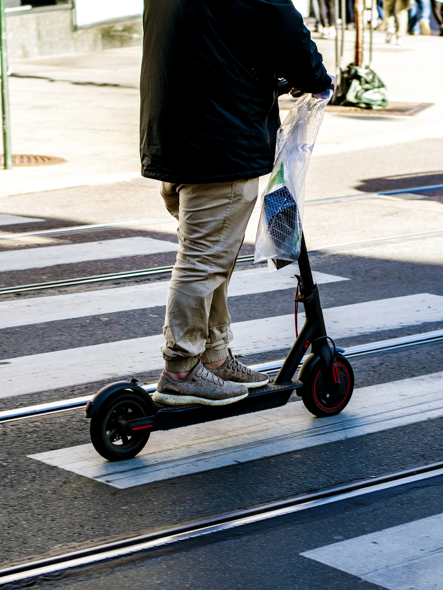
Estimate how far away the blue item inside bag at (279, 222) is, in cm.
417.6
